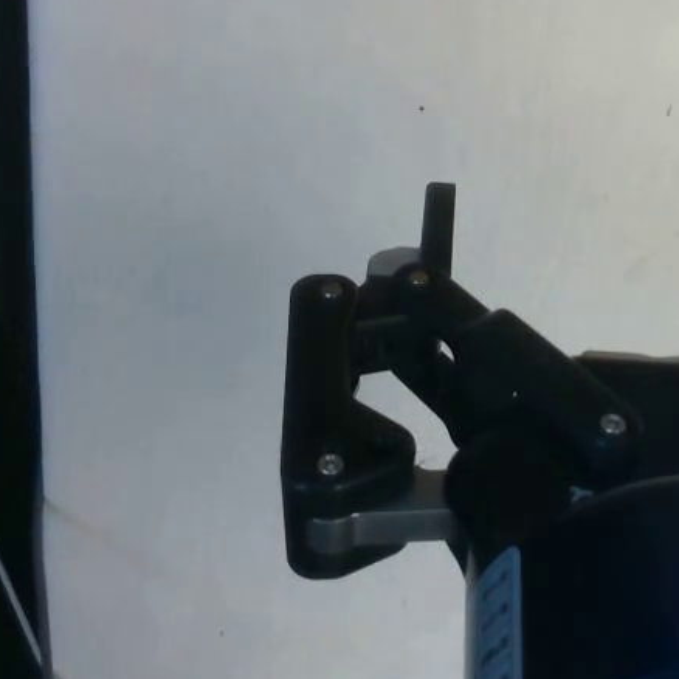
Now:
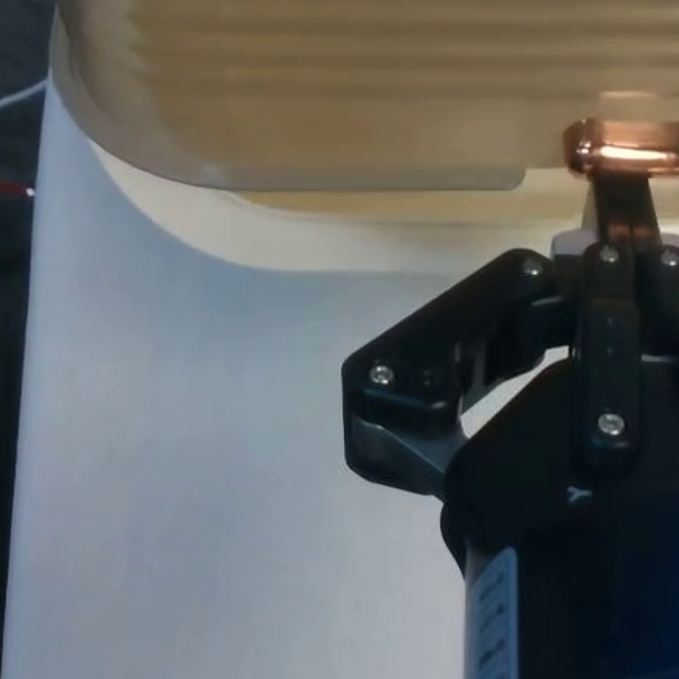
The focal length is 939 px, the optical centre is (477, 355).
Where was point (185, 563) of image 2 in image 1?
[224, 205]
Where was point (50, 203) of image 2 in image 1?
out of view
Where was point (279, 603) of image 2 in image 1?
[326, 253]
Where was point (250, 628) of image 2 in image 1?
[295, 276]
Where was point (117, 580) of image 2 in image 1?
[152, 219]
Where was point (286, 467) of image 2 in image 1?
[332, 105]
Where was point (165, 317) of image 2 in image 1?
out of view
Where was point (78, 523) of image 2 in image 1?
[104, 154]
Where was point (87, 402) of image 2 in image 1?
[102, 13]
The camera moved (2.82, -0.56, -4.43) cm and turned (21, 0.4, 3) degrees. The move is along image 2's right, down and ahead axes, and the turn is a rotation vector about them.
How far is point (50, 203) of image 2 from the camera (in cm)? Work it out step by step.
In image 1: out of view, so can't triangulate
Depth by eye ≈ 47.1 cm
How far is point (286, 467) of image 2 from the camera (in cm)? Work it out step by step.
In image 1: (332, 105)
Lens distortion: small
With the camera's turn undone = (332, 105) rotated by (-21, -0.4, -3) degrees = (326, 463)
Parallax in x = 326 - 286 = 40 px
Pixels from centre = 326 - 477 = -151 px
Depth = (focal length · move right - pixels from centre · move ahead) / parallax = (939 · 2.82 - (-151) · (-4.43)) / 40 = (2647.98 - 668.93) / 40 = 1979.05 / 40 = 49.5 cm
